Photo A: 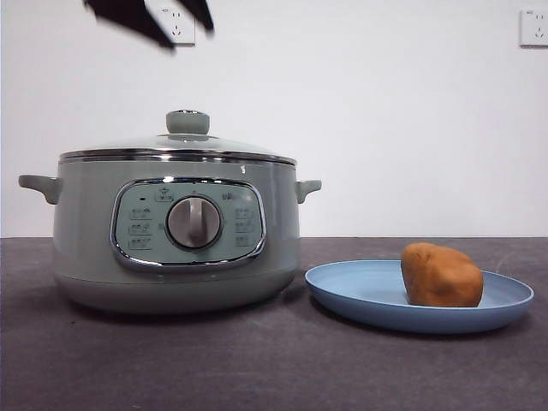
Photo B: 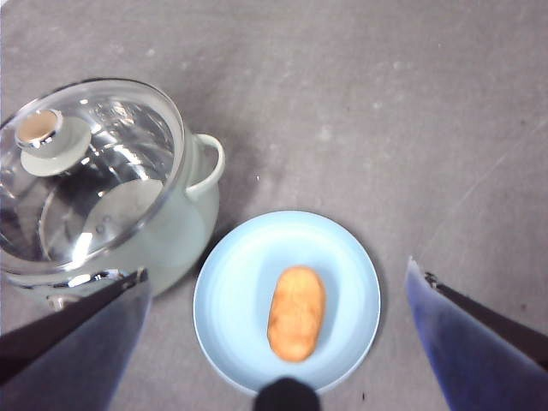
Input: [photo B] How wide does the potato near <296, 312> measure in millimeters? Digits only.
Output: 51
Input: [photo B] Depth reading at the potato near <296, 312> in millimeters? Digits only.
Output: 368
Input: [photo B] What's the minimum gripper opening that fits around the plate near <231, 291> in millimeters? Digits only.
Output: 201
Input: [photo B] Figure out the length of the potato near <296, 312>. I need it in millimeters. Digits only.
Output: 91
